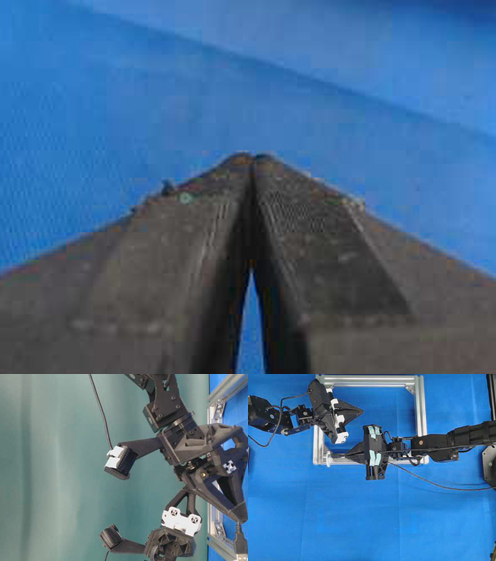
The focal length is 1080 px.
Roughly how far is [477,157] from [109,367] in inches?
9.12

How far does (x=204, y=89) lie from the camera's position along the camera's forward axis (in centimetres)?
30.0

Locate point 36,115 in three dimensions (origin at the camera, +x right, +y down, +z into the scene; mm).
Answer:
(-57, -19, 291)

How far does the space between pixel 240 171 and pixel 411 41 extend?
0.584 ft

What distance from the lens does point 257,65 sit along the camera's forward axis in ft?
1.01

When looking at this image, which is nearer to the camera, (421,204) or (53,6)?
(421,204)

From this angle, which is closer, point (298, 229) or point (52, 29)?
point (298, 229)

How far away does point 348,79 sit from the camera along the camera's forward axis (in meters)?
0.31

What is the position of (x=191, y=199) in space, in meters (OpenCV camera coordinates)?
(-0.007, 0.001, 0.125)

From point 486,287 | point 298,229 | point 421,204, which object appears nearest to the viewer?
point 486,287

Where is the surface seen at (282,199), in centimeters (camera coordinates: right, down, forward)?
(0.4, 0.1, 12.7)

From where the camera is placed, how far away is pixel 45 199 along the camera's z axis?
275 mm

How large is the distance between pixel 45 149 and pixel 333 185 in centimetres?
7.6

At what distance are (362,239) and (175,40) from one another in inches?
8.36

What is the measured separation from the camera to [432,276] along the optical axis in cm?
9.1

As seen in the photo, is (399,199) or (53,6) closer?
(399,199)

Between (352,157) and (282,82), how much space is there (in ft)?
0.10

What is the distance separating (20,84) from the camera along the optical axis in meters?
0.30

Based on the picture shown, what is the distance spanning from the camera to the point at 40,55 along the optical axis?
0.30 m

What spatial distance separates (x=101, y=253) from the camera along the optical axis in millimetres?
98

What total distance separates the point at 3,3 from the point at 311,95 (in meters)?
0.10

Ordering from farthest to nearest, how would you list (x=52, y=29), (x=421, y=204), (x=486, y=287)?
(x=52, y=29)
(x=421, y=204)
(x=486, y=287)

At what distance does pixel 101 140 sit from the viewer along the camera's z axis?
0.943ft
